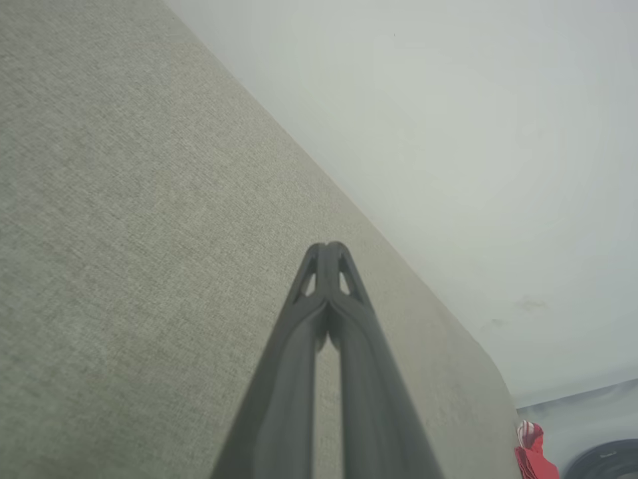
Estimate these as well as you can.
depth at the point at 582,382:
37.8 inches.
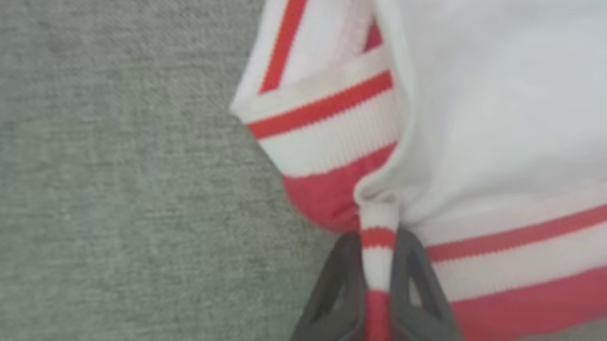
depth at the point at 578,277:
3.7 inches.
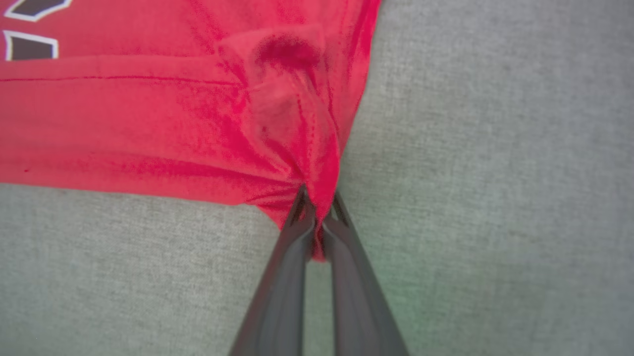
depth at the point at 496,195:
4.0 inches.
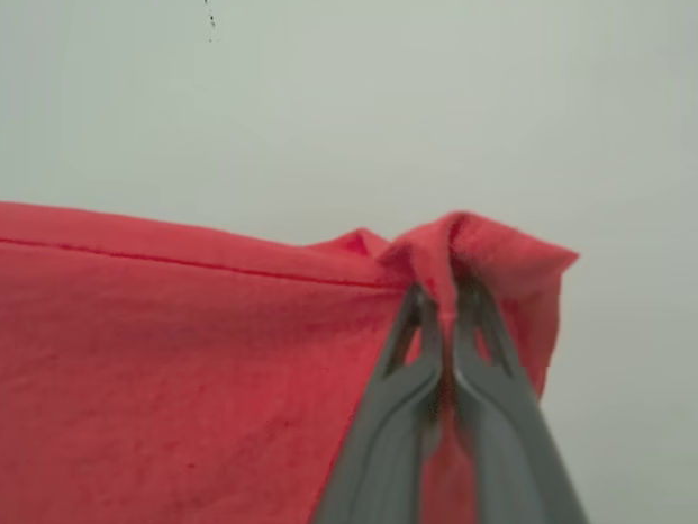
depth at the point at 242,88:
21.6 inches.
